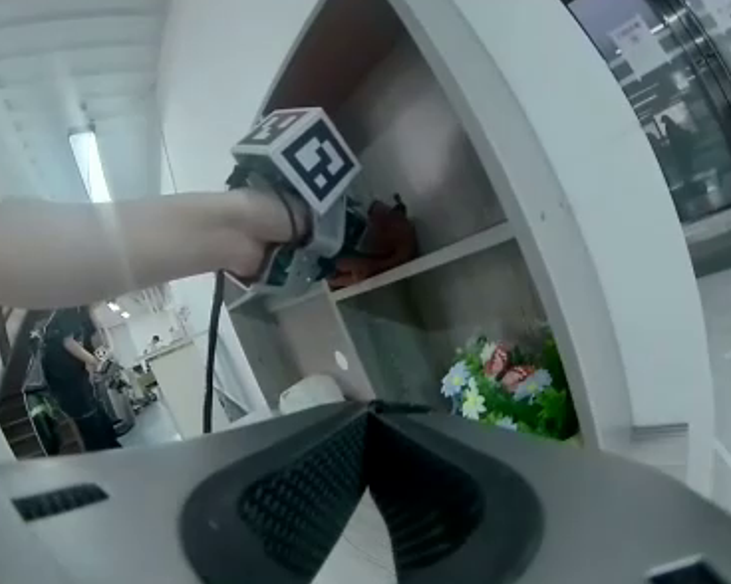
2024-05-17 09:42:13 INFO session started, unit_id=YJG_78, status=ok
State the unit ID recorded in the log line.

The unit ID is YJG_78.

Can you estimate how far the point at (312, 199) is from the spot at (380, 233) (centimeters)?

14.5 cm

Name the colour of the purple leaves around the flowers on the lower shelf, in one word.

Green

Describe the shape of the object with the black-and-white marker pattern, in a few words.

A cube

Range to the point at (598, 106) (centimeters)?

19.5 cm

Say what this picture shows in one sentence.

A person's arm reaches with a hand-held device bearing a marker cube toward a shelf unit that holds a reddish-brown object and some flowers, with a gripper in the foreground.

What depth does the camera see the point at (402, 122) at (centimeters)?

35.5 cm

Give me the depth of the spot at (380, 233). (in centimeters)

35.9 cm

